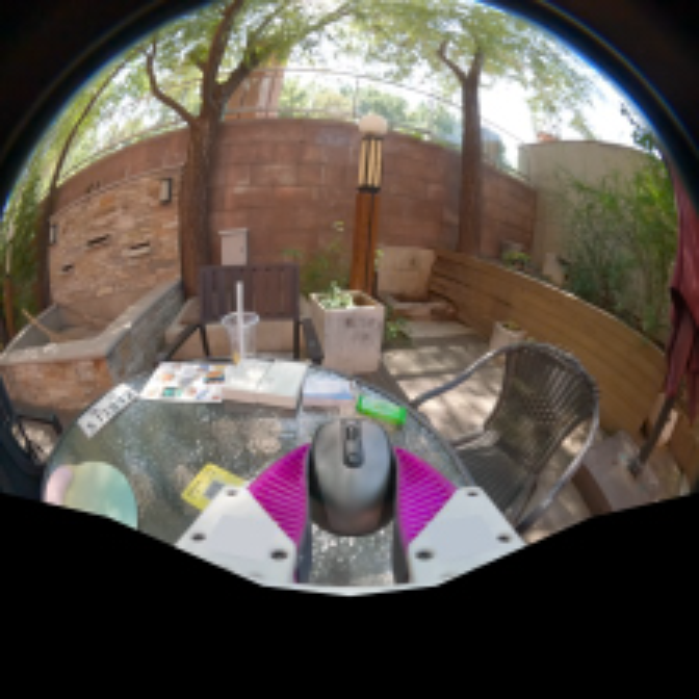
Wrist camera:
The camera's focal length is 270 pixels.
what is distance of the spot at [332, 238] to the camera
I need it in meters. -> 3.242 meters
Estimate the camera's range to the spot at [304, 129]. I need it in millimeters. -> 2456 millimeters
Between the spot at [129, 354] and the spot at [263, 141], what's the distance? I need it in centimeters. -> 270.9 centimeters
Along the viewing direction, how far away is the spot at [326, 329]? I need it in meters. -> 1.758 meters
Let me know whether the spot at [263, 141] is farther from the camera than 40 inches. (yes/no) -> Yes
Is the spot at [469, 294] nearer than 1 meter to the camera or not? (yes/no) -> No
